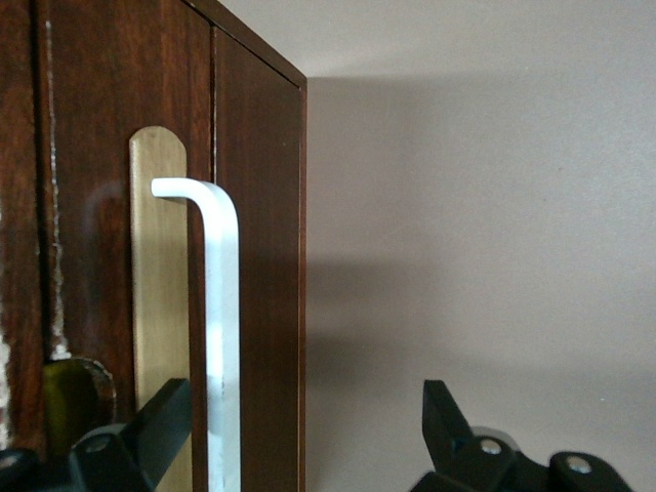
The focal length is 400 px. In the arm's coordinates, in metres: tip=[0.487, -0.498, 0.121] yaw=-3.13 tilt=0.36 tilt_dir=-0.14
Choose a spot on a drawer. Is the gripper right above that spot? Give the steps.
Drawer: at (246, 288)
Spot straight below the gripper: (380, 329)
Offset right in the image ≈ -0.058 m
Offset up in the image ≈ 0.039 m
Image right, in the arm's axes = (cos(yaw), sin(yaw)) = (cos(-3.13), sin(-3.13)) = (-1.000, -0.012)
Image up, in the arm's axes = (-sin(yaw), cos(yaw)) = (0.012, -1.000)
Move = offset right × image right + offset up × image up = -0.058 × (-1.000, -0.012) + 0.039 × (0.012, -1.000) = (0.058, -0.038) m
Target = tip + move = (0.487, -0.498) + (0.058, -0.038) = (0.545, -0.536) m
Distance to move = √(0.058² + (-0.038)²) = 0.069 m
Lined up (within 0.02 m)? 0.069 ≥ 0.02, so no
